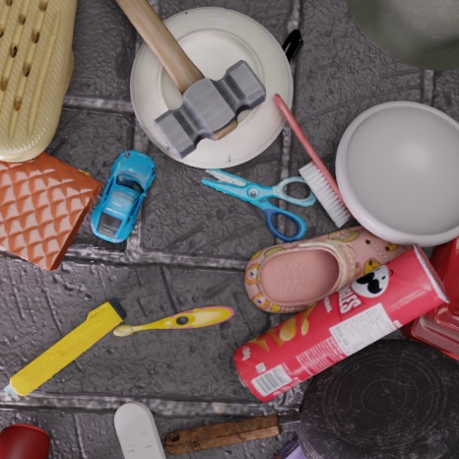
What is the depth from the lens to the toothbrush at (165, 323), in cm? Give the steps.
Opposite edges: (113, 334), (234, 310)
Real size parallel to the image plane ≈ 13.7 cm
Size in the image = √((234 − 113)² + (334 − 310)²) = 123 px
Focal length ≈ 900 px
Distance = focal length × real size ÷ size in the image = 900 × 13.7 ÷ 123 = 100.2 cm
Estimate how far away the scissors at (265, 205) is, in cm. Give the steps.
Opposite edges: (207, 169), (301, 239)
Real size parallel to the image plane ≈ 13.4 cm
Size in the image = √((301 − 207)² + (239 − 169)²) = 117 px
Distance = focal length × real size ÷ size in the image = 900 × 13.4 ÷ 117 = 103.1 cm
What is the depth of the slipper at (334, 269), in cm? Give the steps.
Opposite edges: (245, 287), (409, 246)
Real size parallel to the image plane ≈ 19.0 cm
Size in the image = √((409 − 245)² + (287 − 246)²) = 169 px
Distance = focal length × real size ÷ size in the image = 900 × 19.0 ÷ 169 = 101.2 cm
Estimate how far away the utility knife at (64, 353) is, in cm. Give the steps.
Opposite edges: (8, 393), (119, 305)
Real size parallel to the image plane ≈ 15.5 cm
Size in the image = √((119 − 8)² + (393 − 305)²) = 142 px
Distance = focal length × real size ÷ size in the image = 900 × 15.5 ÷ 142 = 98.2 cm
